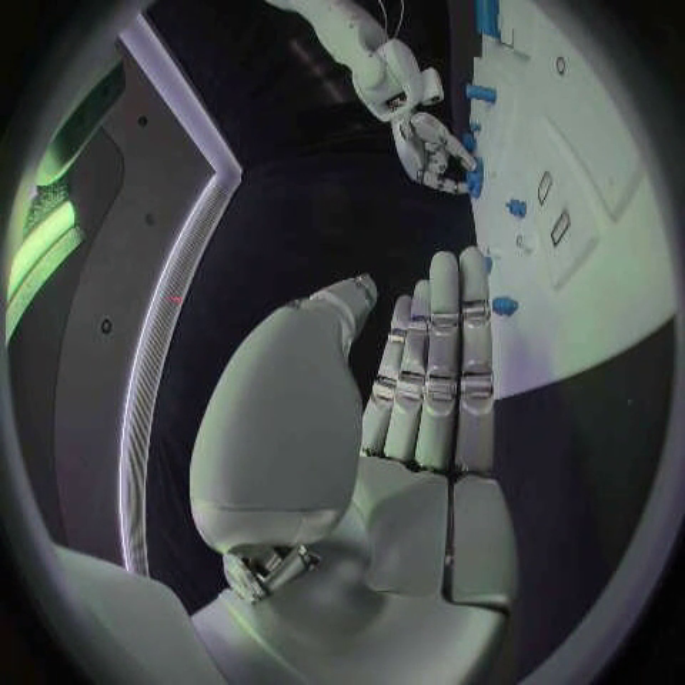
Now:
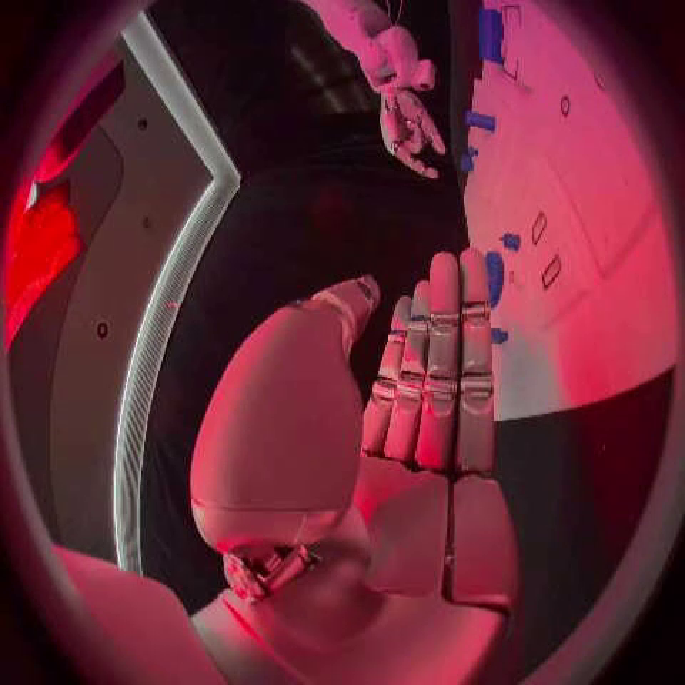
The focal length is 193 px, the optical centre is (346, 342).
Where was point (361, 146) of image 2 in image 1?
[363, 135]
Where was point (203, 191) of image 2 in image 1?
[205, 186]
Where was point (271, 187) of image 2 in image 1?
[273, 179]
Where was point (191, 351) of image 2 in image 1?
[195, 345]
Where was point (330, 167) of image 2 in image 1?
[331, 157]
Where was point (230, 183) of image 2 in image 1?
[231, 177]
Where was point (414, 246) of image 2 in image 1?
[418, 232]
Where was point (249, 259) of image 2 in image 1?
[251, 250]
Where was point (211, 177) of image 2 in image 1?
[213, 171]
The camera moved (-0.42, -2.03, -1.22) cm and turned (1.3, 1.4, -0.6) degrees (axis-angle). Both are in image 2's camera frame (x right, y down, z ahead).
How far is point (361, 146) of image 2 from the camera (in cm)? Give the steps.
Same point in image 1: (363, 135)
Lens distortion: small
Corrected for the turn = (363, 135) rotated by (-1.3, -1.4, 0.6) degrees = (360, 145)
Shift in x = 360 - 361 = -1 px, too small to triangulate
Estimated depth ≈ 103.0 cm
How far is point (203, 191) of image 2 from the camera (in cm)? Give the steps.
Same point in image 1: (205, 186)
Lens distortion: too large to triangulate
Estimated depth ≈ 115.0 cm
